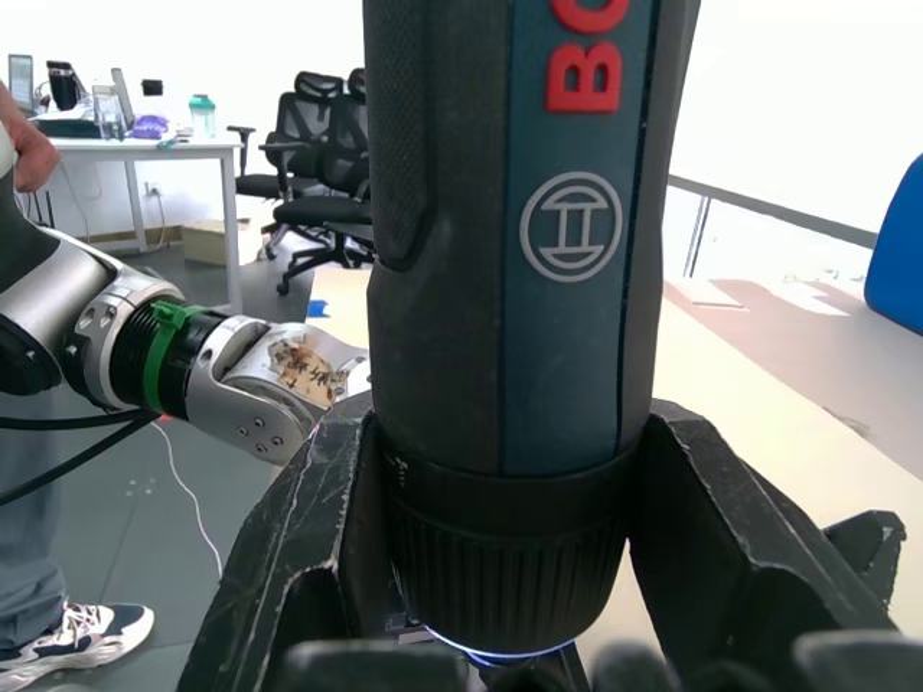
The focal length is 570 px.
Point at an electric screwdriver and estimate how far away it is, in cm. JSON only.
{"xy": [524, 114], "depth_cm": 5.6}
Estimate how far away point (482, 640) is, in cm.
8.2
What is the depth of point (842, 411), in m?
0.42
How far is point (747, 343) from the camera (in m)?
0.54
